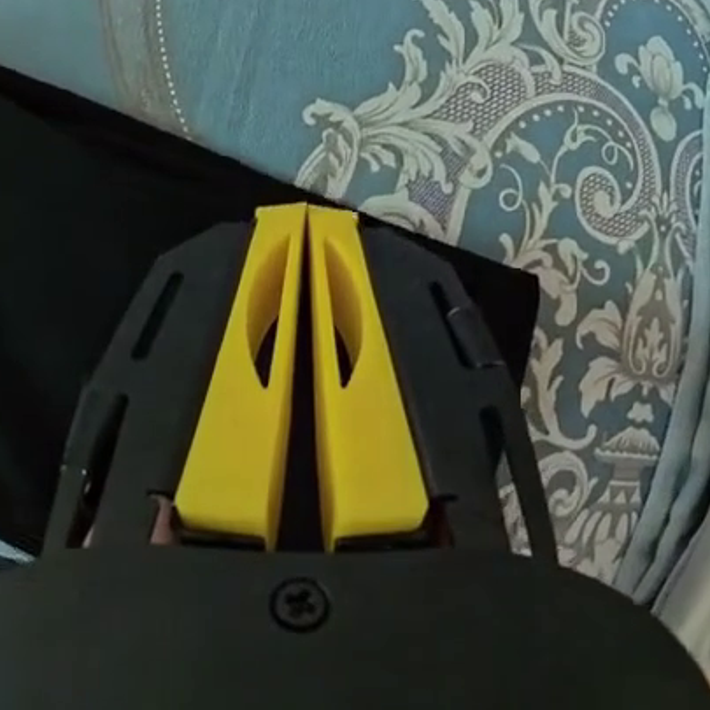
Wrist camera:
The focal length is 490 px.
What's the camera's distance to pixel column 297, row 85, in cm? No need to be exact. roughly 23 cm
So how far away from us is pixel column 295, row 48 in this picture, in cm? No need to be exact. roughly 23 cm
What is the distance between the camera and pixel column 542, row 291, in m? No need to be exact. roughly 0.26 m
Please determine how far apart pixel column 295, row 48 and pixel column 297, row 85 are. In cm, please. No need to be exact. roughly 2 cm
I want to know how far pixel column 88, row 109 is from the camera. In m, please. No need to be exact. roughly 0.22 m
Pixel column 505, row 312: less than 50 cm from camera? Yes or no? yes
